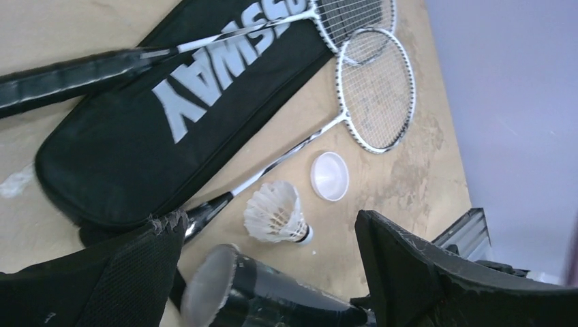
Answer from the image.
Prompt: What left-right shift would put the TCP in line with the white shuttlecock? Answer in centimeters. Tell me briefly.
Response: Estimate: 2.2 cm to the left.

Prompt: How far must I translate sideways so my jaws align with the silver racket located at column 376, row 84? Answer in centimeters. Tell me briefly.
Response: 15.1 cm to the right, roughly.

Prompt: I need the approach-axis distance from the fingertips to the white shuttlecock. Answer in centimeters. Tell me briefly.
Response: 9.4 cm or so.

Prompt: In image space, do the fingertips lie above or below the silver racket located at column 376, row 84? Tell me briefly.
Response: The fingertips appear below the silver racket located at column 376, row 84 in the picture.

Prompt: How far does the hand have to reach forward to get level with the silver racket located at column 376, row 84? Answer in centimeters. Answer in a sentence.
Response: It's 36.1 cm.

